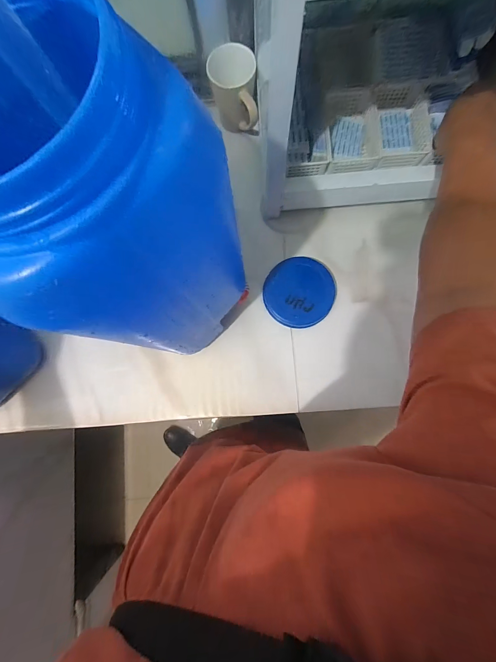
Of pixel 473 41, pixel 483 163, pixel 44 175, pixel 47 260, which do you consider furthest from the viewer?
pixel 473 41

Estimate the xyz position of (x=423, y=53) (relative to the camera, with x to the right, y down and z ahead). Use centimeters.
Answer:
(27.6, -43.6, 44.4)

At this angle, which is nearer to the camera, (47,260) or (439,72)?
(47,260)

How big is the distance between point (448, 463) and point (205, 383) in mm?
376

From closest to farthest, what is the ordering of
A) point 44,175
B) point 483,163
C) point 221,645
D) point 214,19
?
1. point 44,175
2. point 221,645
3. point 483,163
4. point 214,19

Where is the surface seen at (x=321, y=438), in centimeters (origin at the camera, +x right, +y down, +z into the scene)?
(22.2, 32.7, 85.6)

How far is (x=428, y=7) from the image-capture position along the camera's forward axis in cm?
42.2

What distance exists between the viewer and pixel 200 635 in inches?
8.08

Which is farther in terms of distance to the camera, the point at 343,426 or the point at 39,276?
the point at 343,426

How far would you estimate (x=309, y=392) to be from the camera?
48.8 centimetres

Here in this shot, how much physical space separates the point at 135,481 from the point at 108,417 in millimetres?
940

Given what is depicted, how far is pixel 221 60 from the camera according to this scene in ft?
1.51

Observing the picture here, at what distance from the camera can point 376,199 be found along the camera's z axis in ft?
1.46

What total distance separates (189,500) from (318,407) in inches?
9.70

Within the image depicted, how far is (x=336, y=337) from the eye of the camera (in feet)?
1.65

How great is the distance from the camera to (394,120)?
462 mm

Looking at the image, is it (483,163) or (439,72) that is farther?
(439,72)

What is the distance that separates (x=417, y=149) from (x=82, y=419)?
0.72 meters

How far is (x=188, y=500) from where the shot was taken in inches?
14.80

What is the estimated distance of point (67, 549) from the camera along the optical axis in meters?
0.89

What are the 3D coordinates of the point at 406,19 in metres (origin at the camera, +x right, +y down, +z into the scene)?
(0.247, -0.486, 0.441)

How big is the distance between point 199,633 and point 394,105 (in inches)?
27.83

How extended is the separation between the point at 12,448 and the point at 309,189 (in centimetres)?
93.6
